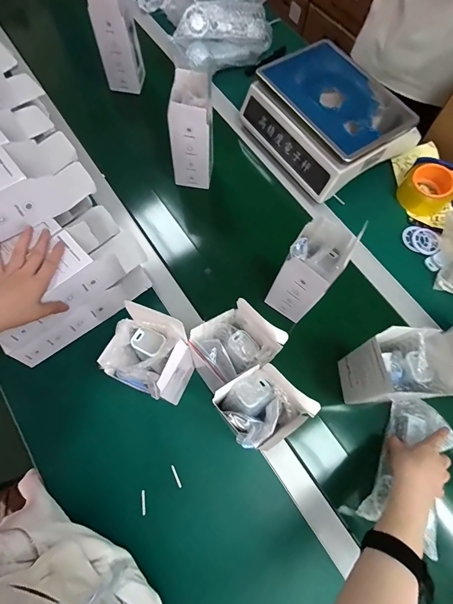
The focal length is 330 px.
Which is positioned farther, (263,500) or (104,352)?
(263,500)

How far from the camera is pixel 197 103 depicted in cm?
54.0

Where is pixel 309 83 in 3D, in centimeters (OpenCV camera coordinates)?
(16.2, -42.6, 64.7)

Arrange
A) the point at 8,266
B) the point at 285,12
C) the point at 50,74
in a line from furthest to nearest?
the point at 285,12, the point at 50,74, the point at 8,266

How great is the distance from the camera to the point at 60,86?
132.6 cm

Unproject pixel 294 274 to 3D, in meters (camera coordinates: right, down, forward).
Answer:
(0.098, -0.040, 0.477)

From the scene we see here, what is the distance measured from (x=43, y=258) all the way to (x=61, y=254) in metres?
0.024

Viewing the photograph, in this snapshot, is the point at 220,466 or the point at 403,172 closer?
the point at 220,466

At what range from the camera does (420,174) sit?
2.197ft

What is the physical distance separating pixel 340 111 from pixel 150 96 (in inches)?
18.47

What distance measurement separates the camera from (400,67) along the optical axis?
30.06 inches

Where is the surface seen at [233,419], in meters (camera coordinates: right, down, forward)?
(0.008, 0.141, 0.398)

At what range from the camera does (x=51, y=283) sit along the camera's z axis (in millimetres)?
463

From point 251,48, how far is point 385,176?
44.7 cm

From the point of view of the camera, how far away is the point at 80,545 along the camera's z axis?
37.7cm

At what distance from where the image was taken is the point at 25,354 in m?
0.517

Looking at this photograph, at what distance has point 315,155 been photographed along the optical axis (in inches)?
25.14

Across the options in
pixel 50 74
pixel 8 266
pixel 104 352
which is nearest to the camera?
pixel 104 352

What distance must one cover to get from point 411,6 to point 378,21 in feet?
0.249

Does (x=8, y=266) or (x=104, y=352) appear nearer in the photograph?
(x=104, y=352)

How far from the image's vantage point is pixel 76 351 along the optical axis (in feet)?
1.881

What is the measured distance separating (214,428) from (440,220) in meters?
0.605

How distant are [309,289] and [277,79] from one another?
0.462 metres
